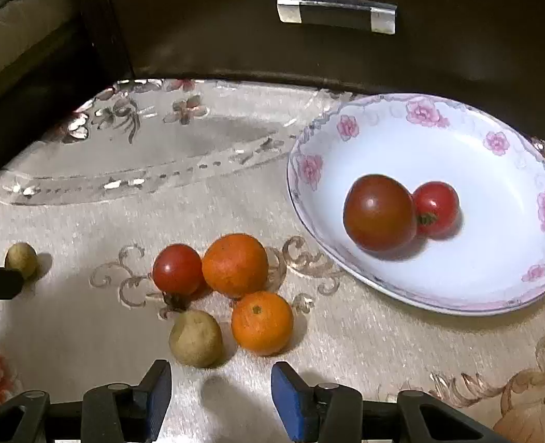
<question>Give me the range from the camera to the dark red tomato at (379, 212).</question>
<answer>The camera is 18.7 centimetres from the dark red tomato at (379, 212).</answer>
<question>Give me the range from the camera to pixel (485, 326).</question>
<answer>The camera is 18.0 centimetres from pixel (485, 326).</answer>
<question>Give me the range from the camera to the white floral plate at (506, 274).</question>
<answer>The camera is 18.6 centimetres from the white floral plate at (506, 274).</answer>
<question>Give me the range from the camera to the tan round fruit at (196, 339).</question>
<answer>The camera is 17.1 centimetres from the tan round fruit at (196, 339).</answer>
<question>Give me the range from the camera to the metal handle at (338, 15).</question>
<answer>The camera is 25.6 centimetres from the metal handle at (338, 15).</answer>
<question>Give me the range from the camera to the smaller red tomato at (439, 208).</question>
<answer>The camera is 20.0 centimetres from the smaller red tomato at (439, 208).</answer>
